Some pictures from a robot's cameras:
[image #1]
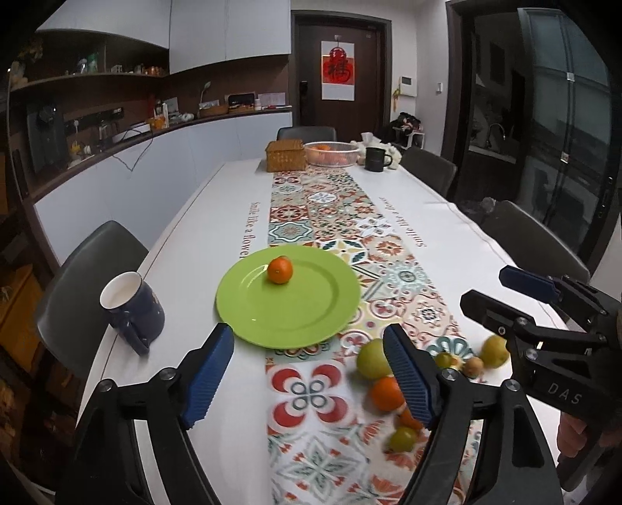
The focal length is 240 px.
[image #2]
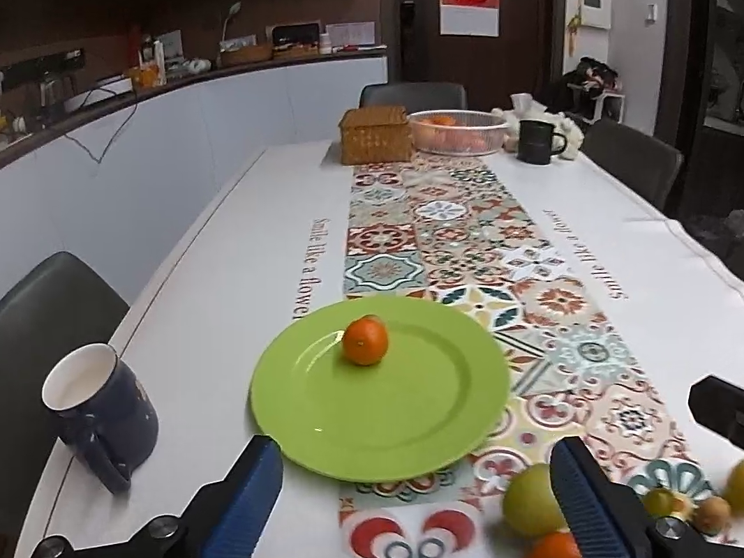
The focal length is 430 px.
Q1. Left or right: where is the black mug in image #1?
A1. Left.

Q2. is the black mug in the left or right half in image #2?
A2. Left.

